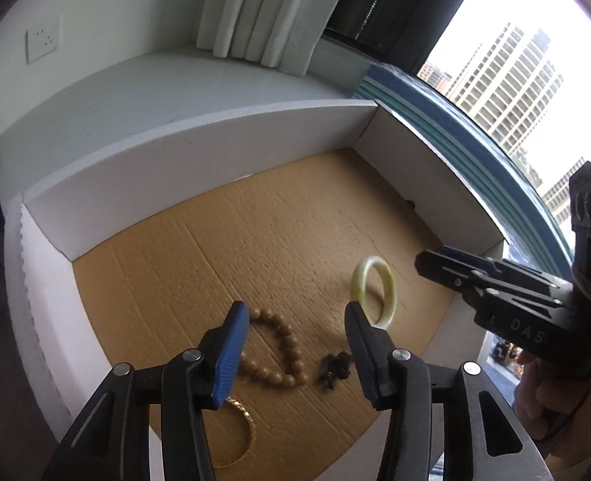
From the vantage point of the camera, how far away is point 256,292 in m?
0.219

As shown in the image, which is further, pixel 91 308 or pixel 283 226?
pixel 283 226

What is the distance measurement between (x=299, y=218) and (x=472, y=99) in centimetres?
74.7

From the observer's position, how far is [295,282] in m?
0.239

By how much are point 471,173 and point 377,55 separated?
0.445 meters

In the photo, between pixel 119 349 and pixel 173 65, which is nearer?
pixel 119 349

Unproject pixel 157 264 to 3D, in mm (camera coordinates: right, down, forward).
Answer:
(-126, 21, 201)

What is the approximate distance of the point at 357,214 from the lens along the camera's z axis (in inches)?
12.54

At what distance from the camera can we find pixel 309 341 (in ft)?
0.691

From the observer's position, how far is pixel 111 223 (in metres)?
0.185

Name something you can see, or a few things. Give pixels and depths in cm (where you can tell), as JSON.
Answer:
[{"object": "gold bangle", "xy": [244, 432]}, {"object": "white box", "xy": [202, 159], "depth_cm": 21.6}, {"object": "pale yellow-white bangle", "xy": [374, 290]}]

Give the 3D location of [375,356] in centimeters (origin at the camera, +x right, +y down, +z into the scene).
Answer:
(2.7, 4.0, 7.5)

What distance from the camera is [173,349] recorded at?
0.554ft

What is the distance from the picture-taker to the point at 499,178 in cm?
51.2

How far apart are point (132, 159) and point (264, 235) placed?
15.0 centimetres

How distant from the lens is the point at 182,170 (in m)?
0.209

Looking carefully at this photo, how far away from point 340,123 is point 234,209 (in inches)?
7.70

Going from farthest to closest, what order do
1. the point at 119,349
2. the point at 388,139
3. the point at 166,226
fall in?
the point at 388,139
the point at 166,226
the point at 119,349
